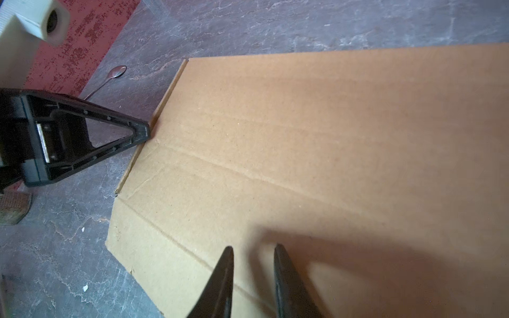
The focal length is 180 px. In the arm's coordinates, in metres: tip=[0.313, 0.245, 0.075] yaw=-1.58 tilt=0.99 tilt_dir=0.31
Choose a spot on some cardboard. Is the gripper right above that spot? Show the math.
Cardboard: at (340, 155)
Going straight down, the gripper lands at: (260, 255)
Error right in the picture ~ 0.054 m
Error up in the picture ~ 0.049 m
Picture right, in the arm's axes = (cos(yaw), sin(yaw)) = (cos(-1.58), sin(-1.58)) = (-0.009, -1.000)
Picture up, in the arm's axes = (-sin(yaw), cos(yaw)) = (1.000, -0.009)
Move = error right * picture right + error up * picture up = 0.054 * (-0.009, -1.000) + 0.049 * (1.000, -0.009) = (0.049, -0.054) m
Target = tip + move = (0.313, 0.245) + (0.049, -0.054) = (0.362, 0.191) m
Length of the move = sqrt(0.049**2 + (-0.054)**2) = 0.073 m
Lined up (within 0.02 m)? 0.073 >= 0.02, so no
